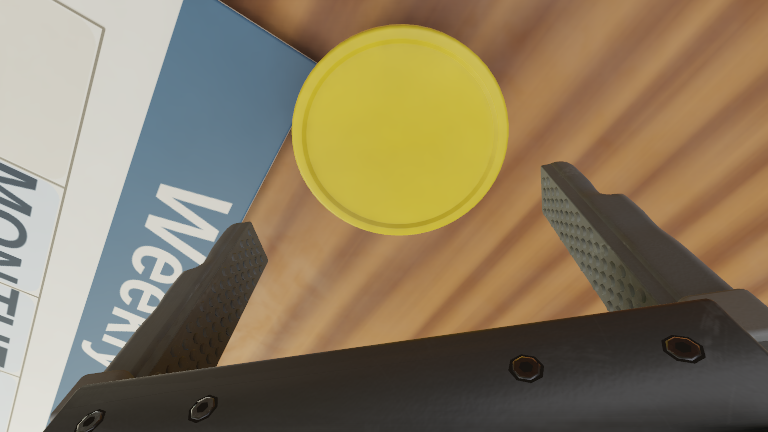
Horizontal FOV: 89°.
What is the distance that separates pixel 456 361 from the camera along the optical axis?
60mm

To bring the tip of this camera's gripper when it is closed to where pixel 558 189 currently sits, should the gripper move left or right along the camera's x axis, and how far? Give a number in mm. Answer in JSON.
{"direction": "right", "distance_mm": 52}

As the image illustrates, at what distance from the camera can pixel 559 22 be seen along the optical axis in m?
0.242

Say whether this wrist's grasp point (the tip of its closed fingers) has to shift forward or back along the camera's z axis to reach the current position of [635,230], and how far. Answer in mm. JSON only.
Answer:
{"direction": "back", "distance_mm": 56}

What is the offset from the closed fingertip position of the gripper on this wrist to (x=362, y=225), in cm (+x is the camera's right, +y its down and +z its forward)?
(-1.5, 0.5, 6.0)

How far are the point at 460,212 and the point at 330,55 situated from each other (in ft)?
0.328

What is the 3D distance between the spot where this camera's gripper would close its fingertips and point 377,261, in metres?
0.187

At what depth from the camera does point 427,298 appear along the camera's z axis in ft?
1.164

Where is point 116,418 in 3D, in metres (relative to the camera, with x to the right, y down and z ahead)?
(-0.044, 0.034, 0.065)

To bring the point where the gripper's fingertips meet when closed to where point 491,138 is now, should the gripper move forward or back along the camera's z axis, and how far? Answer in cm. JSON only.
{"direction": "forward", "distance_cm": 3.6}

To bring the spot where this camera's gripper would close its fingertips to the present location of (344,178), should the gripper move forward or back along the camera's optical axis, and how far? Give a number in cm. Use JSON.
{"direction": "forward", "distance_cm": 4.8}

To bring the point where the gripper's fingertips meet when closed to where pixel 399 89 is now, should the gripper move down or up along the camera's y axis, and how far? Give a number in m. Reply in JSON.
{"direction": "up", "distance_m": 0.058}

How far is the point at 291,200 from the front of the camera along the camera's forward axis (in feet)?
1.011

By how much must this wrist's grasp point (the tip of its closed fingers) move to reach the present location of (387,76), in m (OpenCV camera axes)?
(-0.002, -0.063, 0.023)

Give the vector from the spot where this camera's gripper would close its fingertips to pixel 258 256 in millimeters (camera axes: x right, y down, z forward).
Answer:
(-54, 16, 3)

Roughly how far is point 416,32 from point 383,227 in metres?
0.097

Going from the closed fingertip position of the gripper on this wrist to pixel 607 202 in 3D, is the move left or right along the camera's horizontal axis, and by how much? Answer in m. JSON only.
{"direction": "right", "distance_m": 0.058}

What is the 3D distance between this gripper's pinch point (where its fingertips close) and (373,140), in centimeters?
5.3

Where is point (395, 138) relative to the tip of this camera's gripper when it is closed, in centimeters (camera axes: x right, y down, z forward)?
(0.2, -3.8, 3.7)

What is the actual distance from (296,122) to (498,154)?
98mm
